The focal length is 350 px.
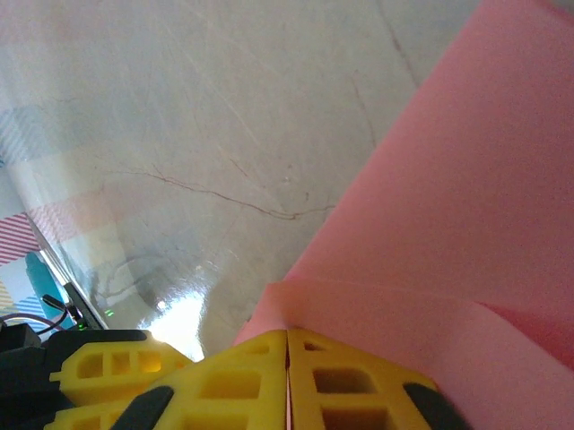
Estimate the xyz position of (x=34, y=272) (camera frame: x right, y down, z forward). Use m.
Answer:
(-0.440, 0.100, 0.617)

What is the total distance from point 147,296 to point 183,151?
0.405 ft

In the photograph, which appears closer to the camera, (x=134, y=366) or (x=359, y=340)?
(x=359, y=340)

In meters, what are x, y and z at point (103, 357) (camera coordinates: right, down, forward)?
(-0.077, 0.061, 0.151)

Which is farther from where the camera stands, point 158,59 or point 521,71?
point 158,59

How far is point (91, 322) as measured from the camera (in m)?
0.426

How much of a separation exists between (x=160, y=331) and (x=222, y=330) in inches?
3.53

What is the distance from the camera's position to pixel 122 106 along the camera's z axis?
0.389 feet

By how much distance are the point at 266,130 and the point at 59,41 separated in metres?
0.122

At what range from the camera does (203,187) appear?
99 mm

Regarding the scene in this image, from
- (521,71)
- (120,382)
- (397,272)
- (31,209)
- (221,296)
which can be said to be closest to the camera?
(521,71)

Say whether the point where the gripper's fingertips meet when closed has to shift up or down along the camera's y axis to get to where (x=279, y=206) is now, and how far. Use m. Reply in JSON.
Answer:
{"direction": "up", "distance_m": 0.037}

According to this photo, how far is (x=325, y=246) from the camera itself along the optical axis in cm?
7.0

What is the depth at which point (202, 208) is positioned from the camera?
0.104m

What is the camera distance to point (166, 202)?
12.3 cm

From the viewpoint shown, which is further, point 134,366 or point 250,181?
point 134,366

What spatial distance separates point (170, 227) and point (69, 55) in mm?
80

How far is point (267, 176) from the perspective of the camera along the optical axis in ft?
0.249

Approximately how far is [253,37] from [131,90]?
62mm

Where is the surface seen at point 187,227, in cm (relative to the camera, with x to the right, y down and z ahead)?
(-3.2, 0.4, 11.7)

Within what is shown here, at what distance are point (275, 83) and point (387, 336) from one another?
5.2 cm

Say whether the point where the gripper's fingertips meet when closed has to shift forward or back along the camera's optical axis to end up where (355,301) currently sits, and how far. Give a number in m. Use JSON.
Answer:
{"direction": "back", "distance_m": 0.023}

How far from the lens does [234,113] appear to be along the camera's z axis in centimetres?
7.6

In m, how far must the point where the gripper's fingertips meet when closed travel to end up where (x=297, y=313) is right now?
0.013

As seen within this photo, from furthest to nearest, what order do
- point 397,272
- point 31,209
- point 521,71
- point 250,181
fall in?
point 31,209 > point 250,181 > point 397,272 > point 521,71

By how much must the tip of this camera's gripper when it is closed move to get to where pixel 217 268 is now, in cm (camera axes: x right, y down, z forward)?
(-2.2, -1.8, 2.0)

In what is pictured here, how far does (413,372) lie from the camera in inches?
2.61
